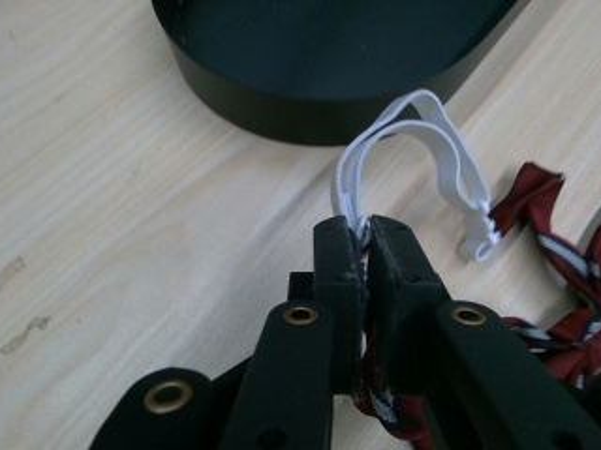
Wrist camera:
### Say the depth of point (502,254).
152 millimeters

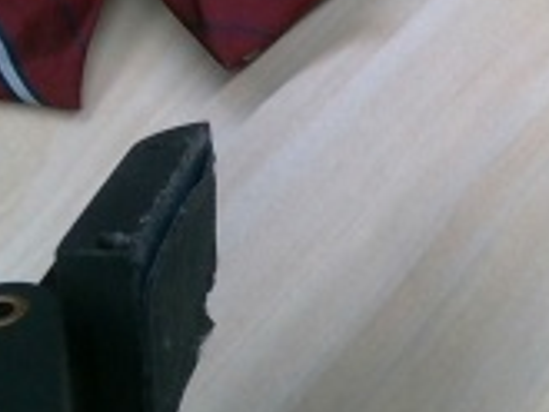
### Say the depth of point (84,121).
191 millimeters

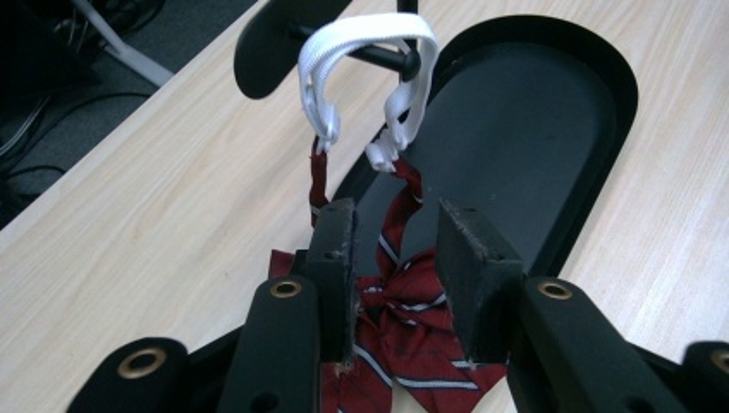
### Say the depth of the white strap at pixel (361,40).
101 millimeters

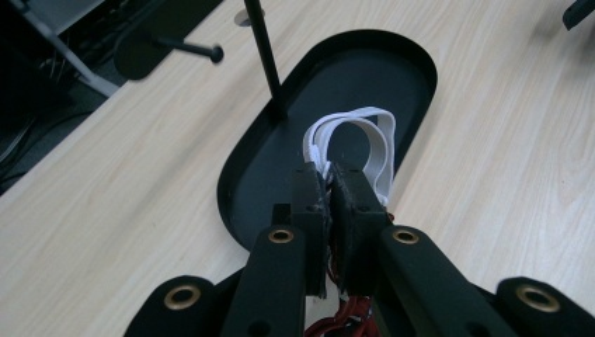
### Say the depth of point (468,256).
260 millimeters

